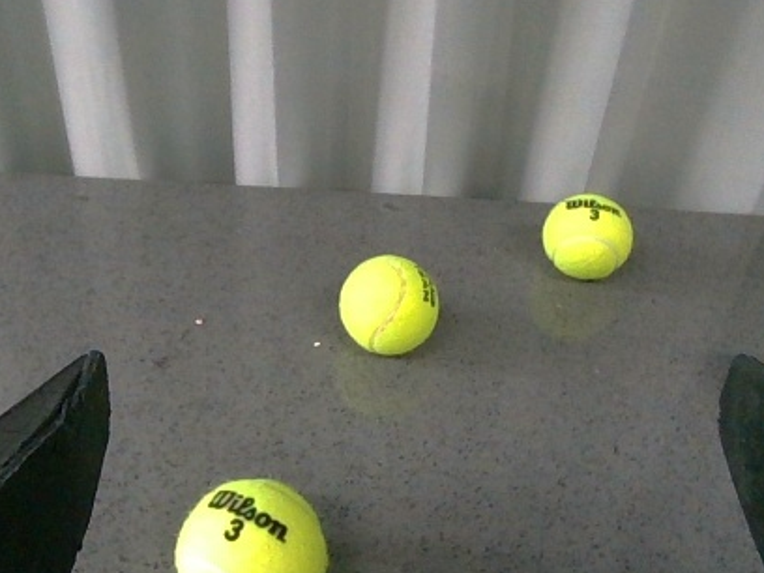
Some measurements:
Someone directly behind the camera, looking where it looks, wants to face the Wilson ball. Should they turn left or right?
left
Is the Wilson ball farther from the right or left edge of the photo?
right
